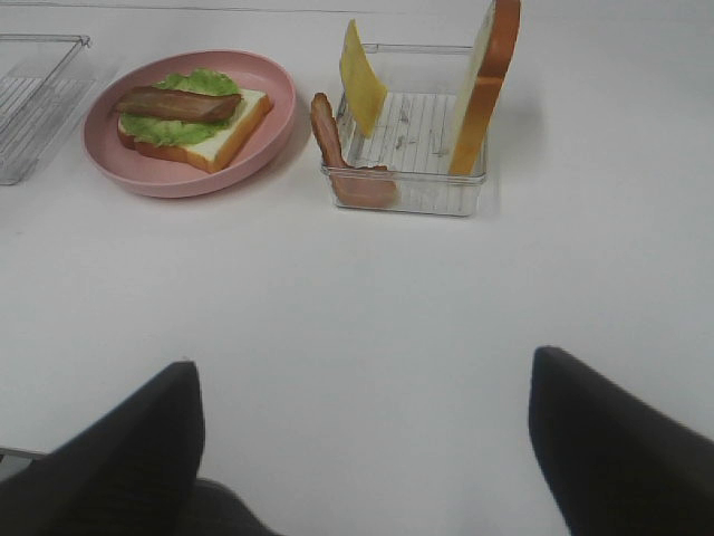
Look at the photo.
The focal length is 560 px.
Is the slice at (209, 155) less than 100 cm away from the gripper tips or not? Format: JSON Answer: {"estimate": true}
